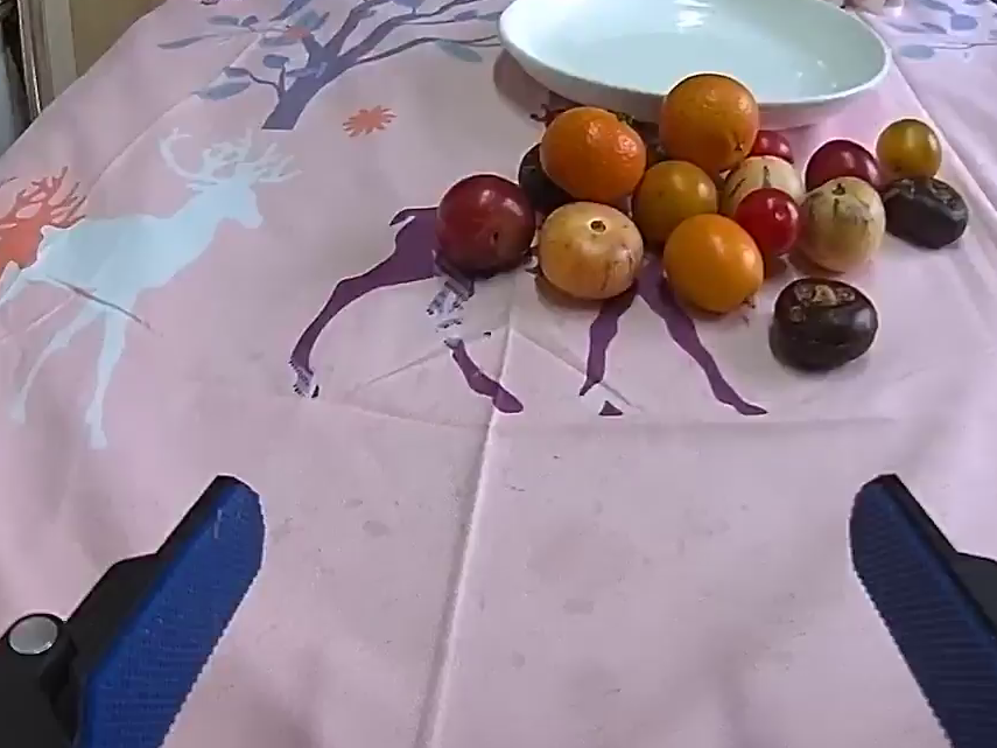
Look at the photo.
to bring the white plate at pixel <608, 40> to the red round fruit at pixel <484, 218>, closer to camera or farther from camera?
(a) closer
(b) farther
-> (a)
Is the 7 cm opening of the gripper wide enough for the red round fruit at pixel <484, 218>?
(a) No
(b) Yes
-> (b)
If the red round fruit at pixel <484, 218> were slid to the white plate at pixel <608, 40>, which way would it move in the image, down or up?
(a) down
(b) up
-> (b)
